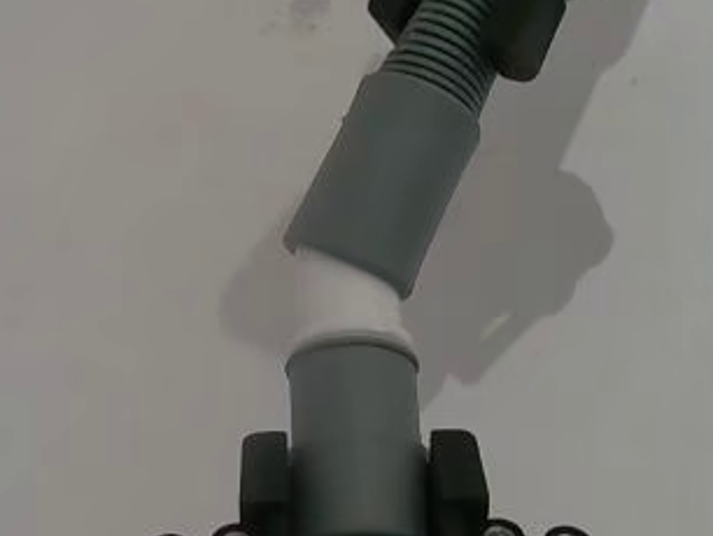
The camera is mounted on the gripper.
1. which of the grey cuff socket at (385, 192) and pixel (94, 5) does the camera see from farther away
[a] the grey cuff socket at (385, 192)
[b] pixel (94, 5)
b
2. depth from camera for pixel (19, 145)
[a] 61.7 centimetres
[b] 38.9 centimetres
b
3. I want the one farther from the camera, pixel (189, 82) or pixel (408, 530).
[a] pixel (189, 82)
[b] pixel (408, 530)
a
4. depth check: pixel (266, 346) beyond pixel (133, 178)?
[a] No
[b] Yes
a
